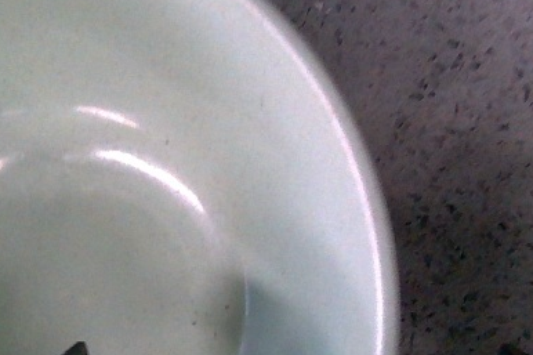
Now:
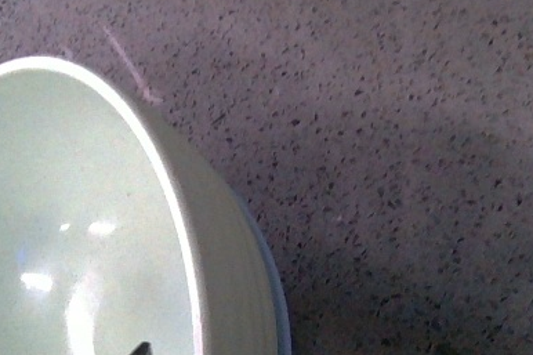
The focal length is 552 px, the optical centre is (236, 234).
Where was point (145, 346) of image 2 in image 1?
on the gripper
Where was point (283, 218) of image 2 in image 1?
out of view
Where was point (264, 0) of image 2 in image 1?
out of view
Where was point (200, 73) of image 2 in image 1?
out of view
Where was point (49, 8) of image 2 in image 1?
out of view
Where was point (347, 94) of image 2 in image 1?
out of view
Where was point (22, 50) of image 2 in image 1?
out of view
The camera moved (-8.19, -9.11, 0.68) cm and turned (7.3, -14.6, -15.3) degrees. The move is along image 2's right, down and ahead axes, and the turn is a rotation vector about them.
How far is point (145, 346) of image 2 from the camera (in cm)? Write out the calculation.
Match in image 1: it moves with the camera, so can't triangulate
Estimated depth ≈ 10.1 cm
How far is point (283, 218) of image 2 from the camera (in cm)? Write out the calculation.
Match in image 1: out of view, so can't triangulate
Estimated depth ≈ 19.5 cm
